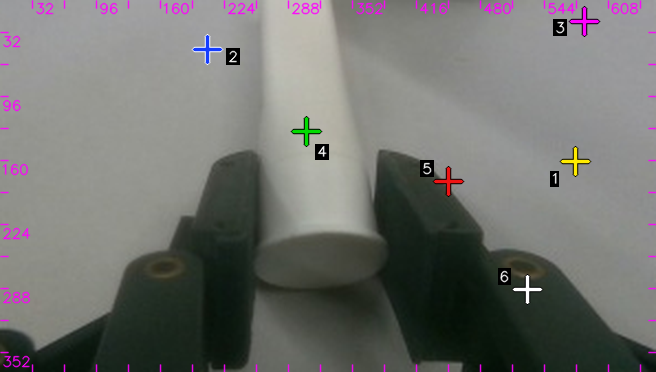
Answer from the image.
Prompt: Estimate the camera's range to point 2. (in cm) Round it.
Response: 14

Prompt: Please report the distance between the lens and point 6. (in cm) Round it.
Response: 6

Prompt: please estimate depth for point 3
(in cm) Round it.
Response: 15

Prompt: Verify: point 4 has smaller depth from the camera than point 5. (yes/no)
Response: Yes

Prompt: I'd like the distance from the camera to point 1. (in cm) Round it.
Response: 13

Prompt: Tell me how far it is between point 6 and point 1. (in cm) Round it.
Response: 7

